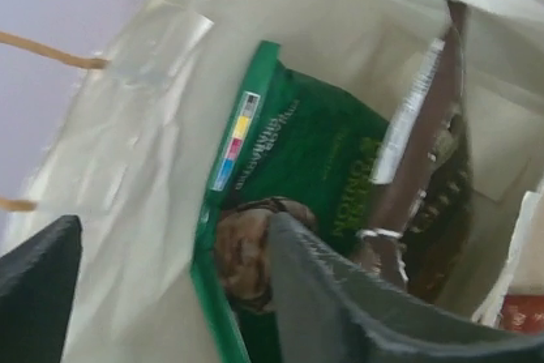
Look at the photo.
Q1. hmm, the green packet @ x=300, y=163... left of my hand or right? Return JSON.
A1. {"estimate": "right"}

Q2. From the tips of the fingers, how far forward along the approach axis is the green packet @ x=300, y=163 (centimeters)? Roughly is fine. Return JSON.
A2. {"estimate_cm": 12}

